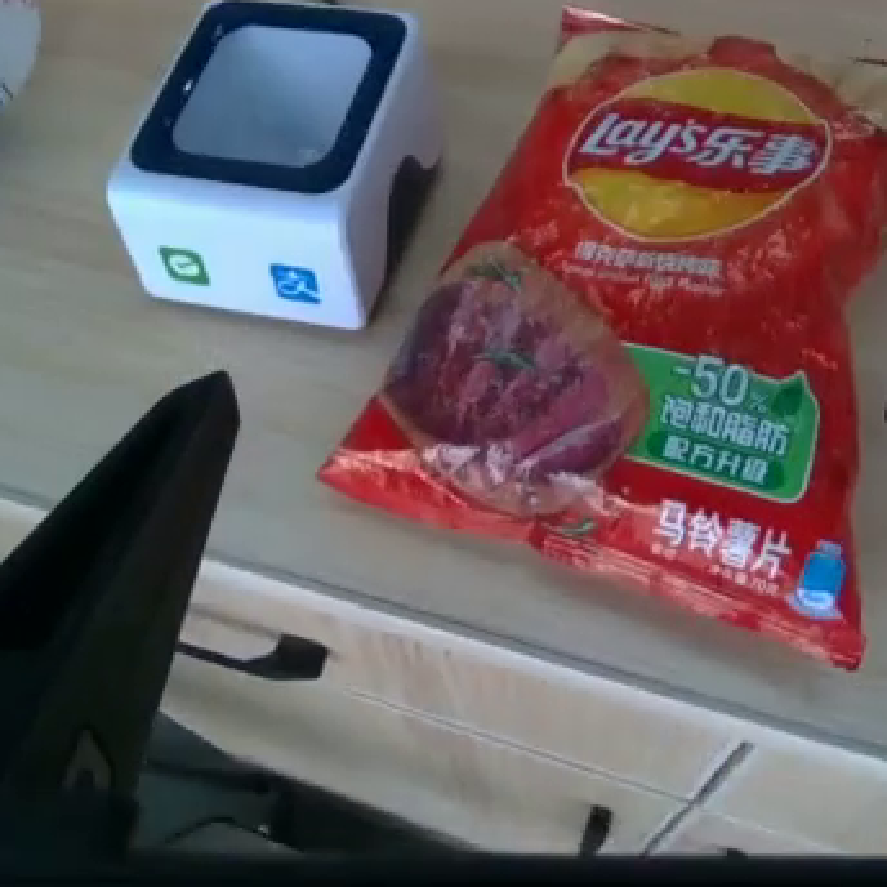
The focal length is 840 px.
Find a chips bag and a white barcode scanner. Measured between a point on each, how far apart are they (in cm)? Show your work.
Chips bag: at (604, 419), depth: about 24.0 cm
White barcode scanner: at (272, 174), depth: about 28.7 cm
Difference in the image plane: about 13.8 cm
Depth difference = 28.7 - 24.0 = 4.7 cm
Total distance = sqrt(difference in the image plane^2 + depth difference^2) = sqrt(13.8^2 + 4.7^2) = 14.6 cm
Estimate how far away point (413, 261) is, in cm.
33.7
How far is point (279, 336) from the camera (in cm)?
32.4
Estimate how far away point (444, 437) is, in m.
0.251
